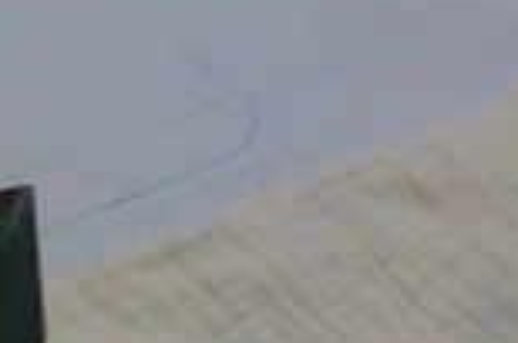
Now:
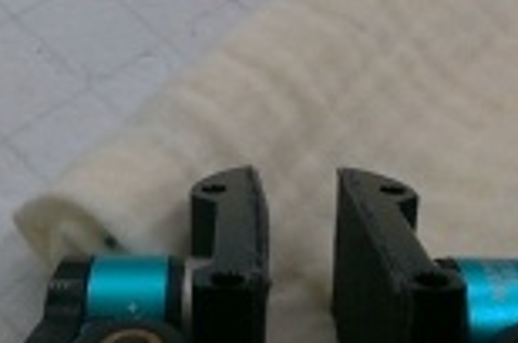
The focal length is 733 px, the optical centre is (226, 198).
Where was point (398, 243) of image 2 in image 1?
on the gripper
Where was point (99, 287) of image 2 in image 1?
on the gripper
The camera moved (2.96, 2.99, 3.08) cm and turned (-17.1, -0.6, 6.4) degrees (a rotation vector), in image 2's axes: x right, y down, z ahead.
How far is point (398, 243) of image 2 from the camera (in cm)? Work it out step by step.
Match in image 1: it moves with the camera, so can't triangulate
Depth ~ 8.5 cm
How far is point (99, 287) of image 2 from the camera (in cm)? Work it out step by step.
Match in image 1: it moves with the camera, so can't triangulate
Depth ~ 8.2 cm
